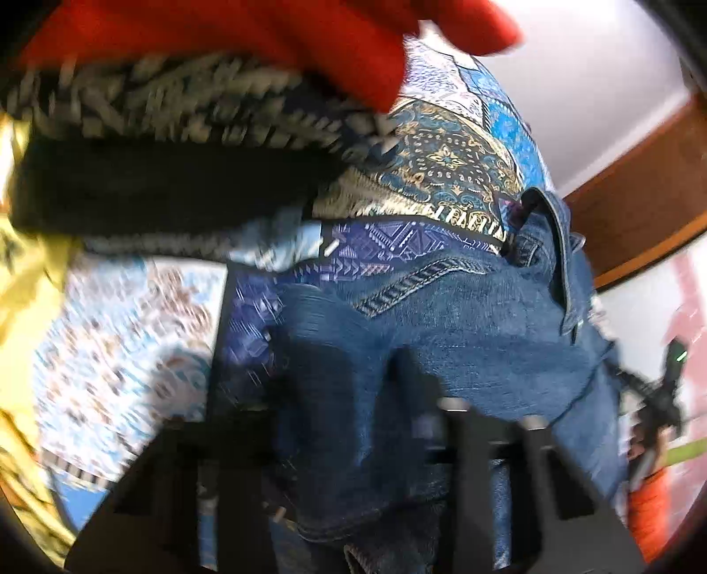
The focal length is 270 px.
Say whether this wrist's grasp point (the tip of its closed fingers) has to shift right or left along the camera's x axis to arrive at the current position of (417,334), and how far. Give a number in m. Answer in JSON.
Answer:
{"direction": "right", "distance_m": 0.029}

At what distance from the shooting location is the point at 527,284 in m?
0.152

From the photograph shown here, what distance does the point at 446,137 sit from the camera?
0.224 metres

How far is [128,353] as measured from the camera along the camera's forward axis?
99 millimetres

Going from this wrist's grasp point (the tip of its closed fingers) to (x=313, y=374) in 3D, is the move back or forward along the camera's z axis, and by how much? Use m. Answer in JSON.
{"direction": "back", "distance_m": 0.042}

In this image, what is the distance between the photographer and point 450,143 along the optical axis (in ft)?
0.730

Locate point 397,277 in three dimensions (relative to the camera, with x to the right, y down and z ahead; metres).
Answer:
(0.023, -0.004, 0.145)

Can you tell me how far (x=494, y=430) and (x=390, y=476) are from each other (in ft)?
0.139

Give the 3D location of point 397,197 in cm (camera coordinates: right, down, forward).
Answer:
(3.2, -6.4, 19.0)

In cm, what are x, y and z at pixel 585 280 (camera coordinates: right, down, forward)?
(25.7, -0.4, 22.1)

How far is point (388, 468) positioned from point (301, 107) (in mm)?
138

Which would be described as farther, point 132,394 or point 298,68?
point 132,394

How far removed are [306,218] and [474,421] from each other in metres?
0.153

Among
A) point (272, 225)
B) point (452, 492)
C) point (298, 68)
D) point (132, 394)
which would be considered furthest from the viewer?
point (272, 225)

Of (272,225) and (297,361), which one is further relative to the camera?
(272,225)

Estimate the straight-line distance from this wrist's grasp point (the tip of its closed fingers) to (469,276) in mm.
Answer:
76

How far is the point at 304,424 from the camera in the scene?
3.22 inches

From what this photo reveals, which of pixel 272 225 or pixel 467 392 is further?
pixel 272 225

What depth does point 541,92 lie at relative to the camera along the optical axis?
3.071 feet

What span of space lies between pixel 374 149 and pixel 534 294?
0.134 meters

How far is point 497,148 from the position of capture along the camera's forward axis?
0.247 m

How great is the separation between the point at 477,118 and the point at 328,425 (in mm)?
419

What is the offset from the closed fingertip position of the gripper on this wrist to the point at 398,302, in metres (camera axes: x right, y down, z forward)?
(0.022, -0.026, 0.002)

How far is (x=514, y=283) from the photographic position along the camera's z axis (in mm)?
148

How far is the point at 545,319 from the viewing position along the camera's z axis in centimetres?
14.9

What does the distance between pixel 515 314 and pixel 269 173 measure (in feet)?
0.524

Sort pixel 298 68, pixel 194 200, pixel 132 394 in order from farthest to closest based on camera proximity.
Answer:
pixel 194 200
pixel 132 394
pixel 298 68
